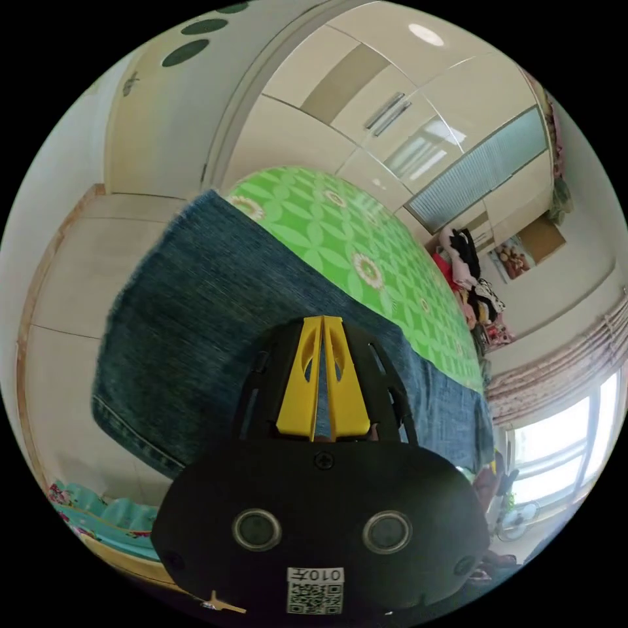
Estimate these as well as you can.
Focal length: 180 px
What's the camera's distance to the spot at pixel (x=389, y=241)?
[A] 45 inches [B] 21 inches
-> B
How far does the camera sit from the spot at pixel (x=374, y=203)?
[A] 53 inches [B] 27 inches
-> B
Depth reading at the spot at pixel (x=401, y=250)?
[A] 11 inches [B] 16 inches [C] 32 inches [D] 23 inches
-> D
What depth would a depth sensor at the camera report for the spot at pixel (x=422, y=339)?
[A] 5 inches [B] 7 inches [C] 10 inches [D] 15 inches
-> D
